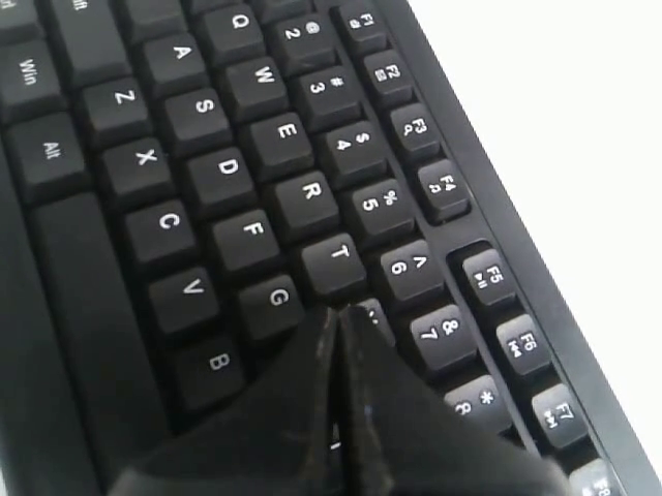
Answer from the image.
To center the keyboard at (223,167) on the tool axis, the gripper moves thirty millimetres to the left and forty-one millimetres up.
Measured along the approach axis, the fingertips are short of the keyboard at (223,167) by thirty-two millimetres.
